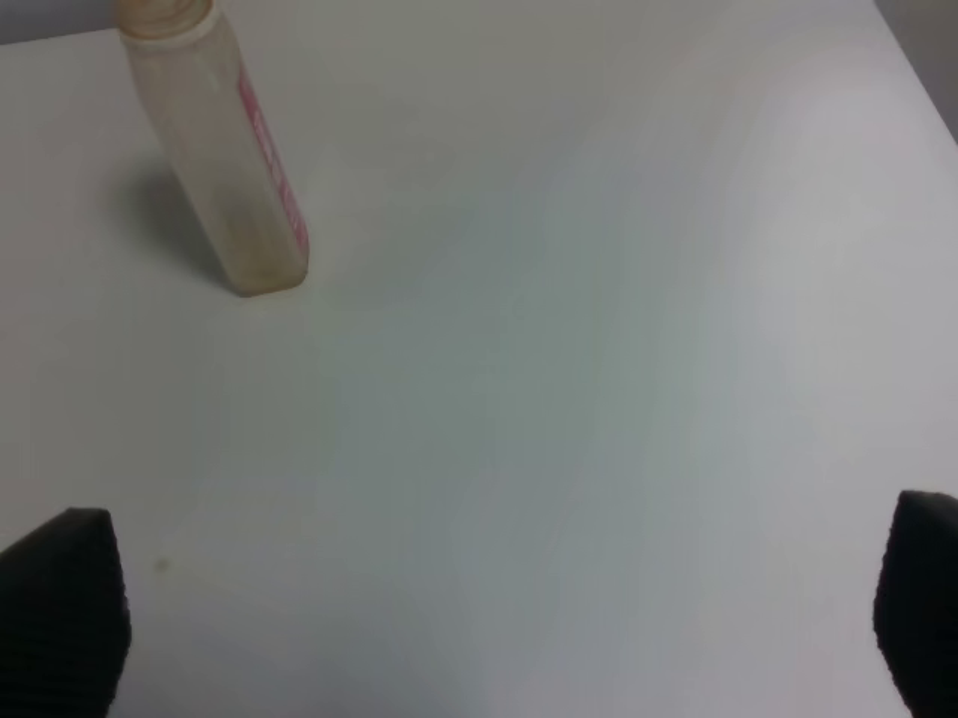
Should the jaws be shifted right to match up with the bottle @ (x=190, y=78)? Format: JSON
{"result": false}
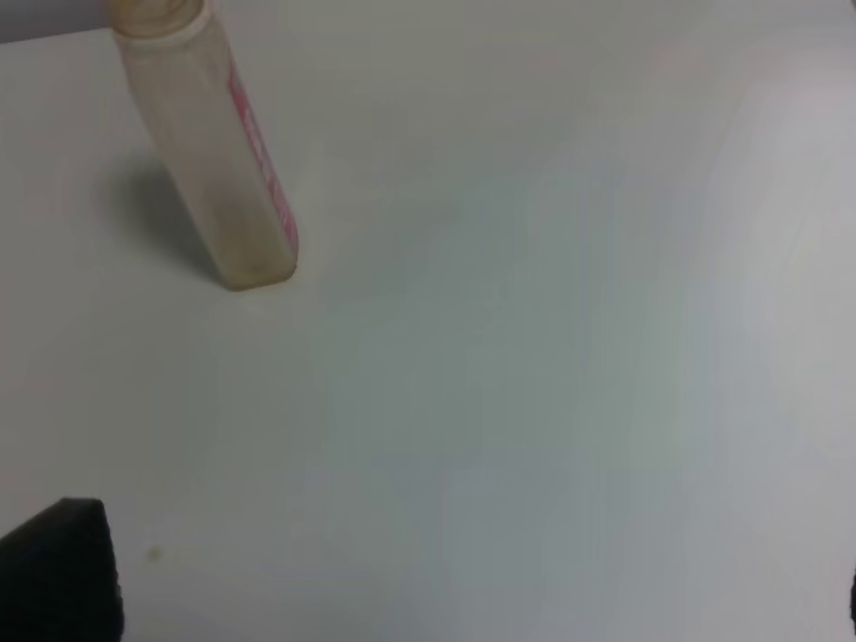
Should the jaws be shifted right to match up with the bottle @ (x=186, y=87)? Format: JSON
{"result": false}
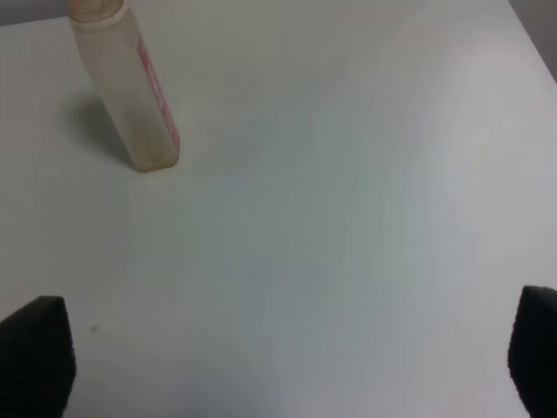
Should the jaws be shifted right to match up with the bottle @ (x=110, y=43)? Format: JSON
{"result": false}
